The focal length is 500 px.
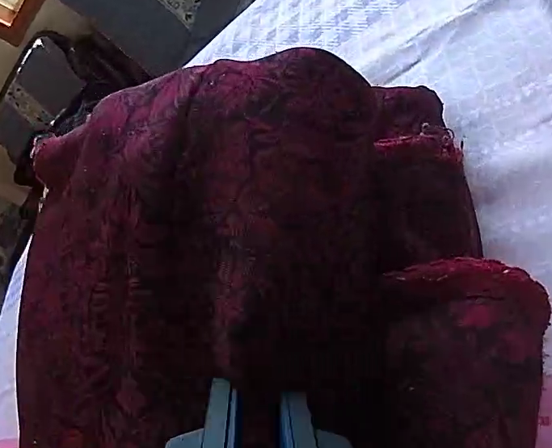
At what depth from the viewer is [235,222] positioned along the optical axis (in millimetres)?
118

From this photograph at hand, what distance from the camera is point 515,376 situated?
0.340 ft

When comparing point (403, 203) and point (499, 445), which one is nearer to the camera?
point (499, 445)

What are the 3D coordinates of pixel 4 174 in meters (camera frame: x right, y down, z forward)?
(-1.209, -0.242, 1.993)

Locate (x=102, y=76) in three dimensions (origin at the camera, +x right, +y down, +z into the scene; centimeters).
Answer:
(-54.1, -47.5, 146.2)

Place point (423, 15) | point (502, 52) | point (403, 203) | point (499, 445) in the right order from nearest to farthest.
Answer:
point (499, 445), point (403, 203), point (502, 52), point (423, 15)

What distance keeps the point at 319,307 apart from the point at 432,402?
3.5 centimetres

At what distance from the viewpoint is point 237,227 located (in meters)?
0.118

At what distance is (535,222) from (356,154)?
7.6 cm

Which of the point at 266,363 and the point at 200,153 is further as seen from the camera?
the point at 200,153

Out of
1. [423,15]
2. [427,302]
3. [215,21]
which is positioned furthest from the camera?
[215,21]

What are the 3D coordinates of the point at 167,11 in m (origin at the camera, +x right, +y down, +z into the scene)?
(-0.286, -0.584, 1.251)

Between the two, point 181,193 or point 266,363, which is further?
point 181,193

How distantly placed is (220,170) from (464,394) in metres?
0.081

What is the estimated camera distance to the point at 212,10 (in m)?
1.195

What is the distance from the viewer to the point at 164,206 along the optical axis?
5.07 inches

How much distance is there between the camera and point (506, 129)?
184 mm

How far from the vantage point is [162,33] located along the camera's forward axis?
1306mm

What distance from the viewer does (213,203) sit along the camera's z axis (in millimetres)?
125

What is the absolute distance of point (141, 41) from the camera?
4.360 ft

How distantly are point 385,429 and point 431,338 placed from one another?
0.026m

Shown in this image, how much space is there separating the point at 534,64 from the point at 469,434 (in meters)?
0.159
